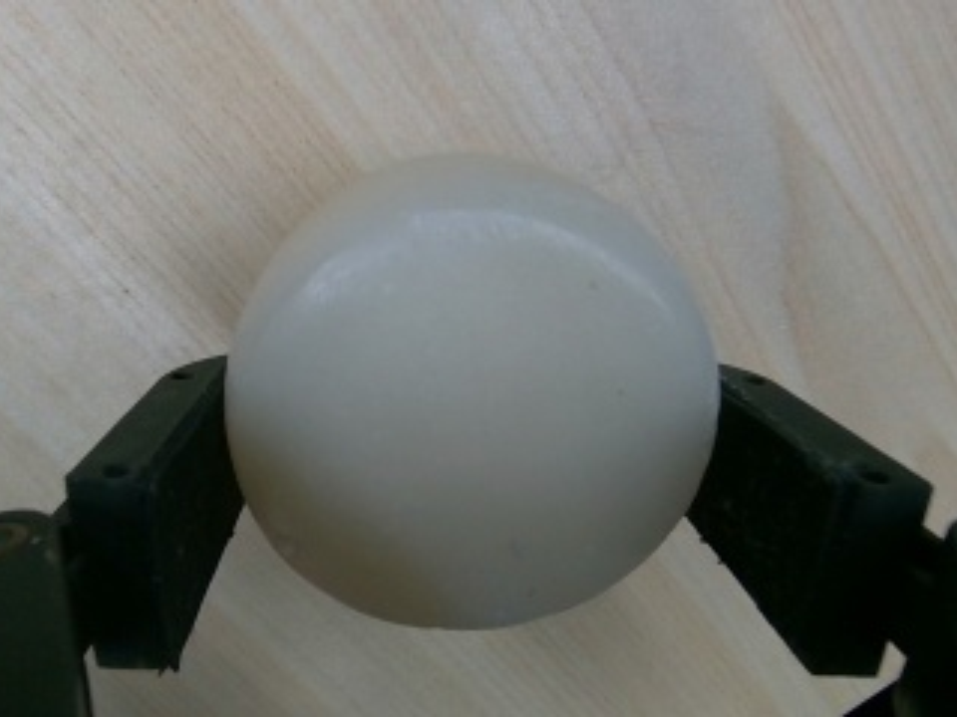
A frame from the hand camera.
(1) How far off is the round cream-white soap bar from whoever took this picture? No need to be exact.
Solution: 76 mm
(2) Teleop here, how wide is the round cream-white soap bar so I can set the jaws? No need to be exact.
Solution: 62 mm
